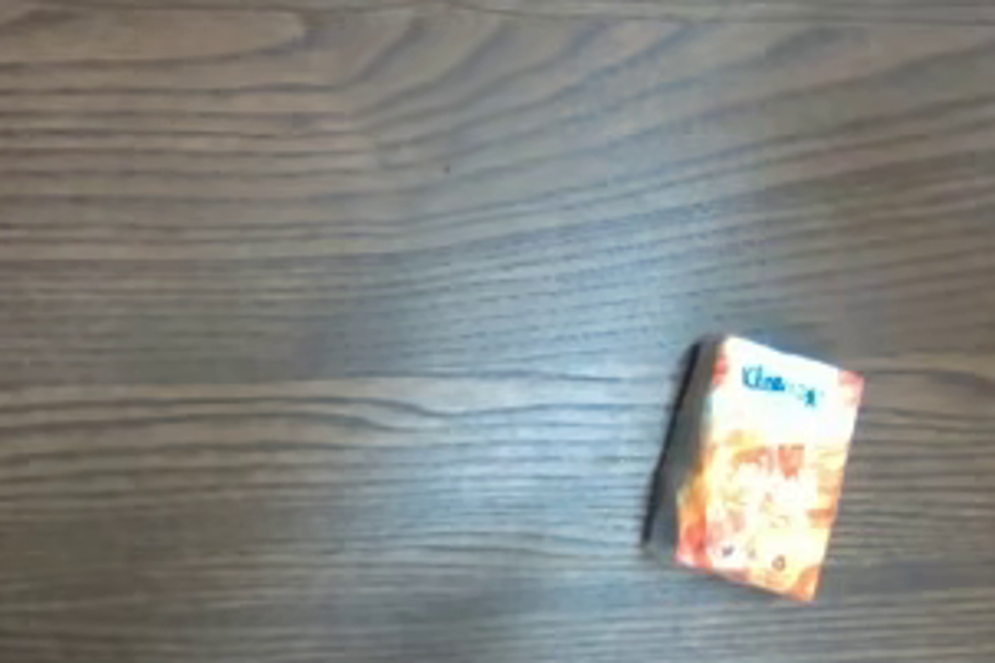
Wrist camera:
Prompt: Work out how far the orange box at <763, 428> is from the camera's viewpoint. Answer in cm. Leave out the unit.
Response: 33.6

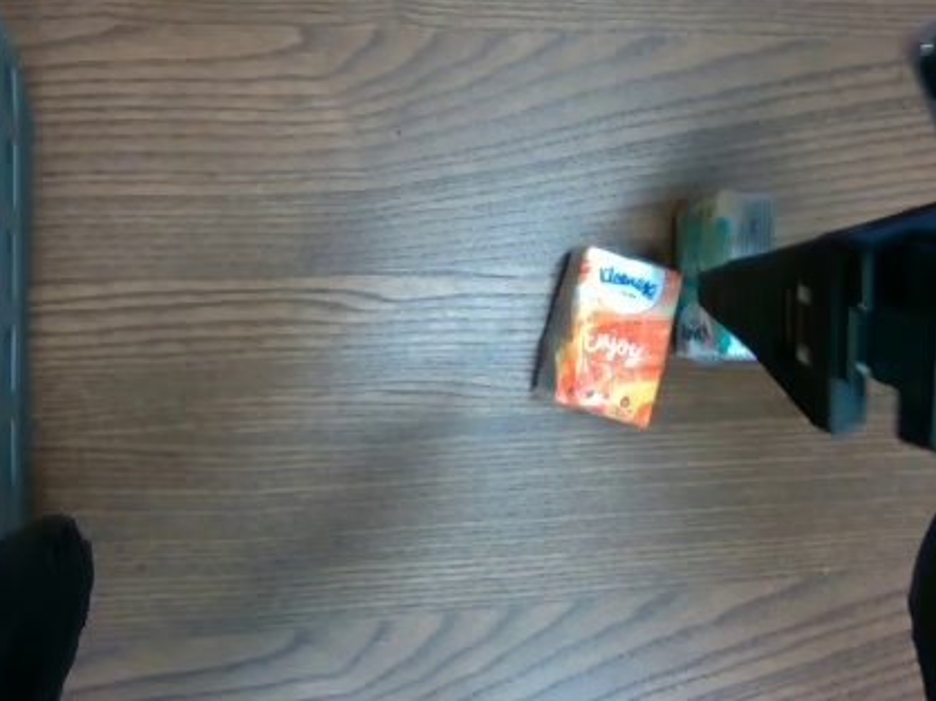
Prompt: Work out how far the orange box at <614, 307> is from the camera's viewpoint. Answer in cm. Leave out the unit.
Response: 33.6

